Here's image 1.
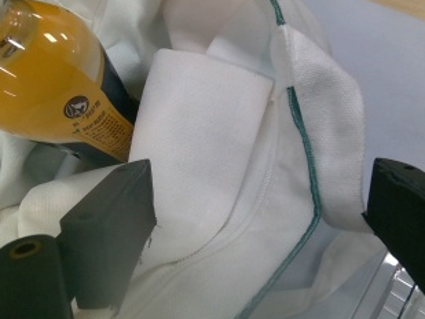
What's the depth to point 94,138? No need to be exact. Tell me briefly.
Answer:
Looks like 0.16 m.
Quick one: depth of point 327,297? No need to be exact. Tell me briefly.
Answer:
0.19 m.
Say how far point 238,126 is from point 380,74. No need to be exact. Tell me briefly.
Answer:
My estimate is 0.16 m.
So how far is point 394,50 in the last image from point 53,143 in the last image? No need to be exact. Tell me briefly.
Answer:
It comes to 0.26 m.
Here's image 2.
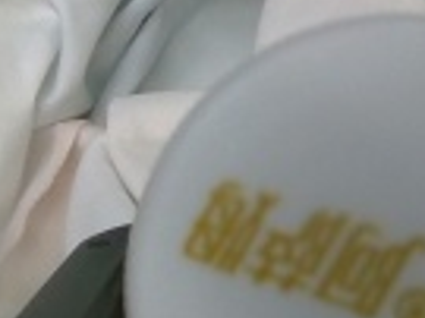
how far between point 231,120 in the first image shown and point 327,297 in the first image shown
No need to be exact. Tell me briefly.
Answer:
It's about 0.13 m.
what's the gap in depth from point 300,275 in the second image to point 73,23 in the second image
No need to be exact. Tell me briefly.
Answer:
Around 0.24 m, I think.
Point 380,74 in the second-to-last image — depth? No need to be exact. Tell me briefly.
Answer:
It's about 0.23 m away.
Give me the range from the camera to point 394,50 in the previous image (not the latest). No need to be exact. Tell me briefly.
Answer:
About 0.23 m from the camera.
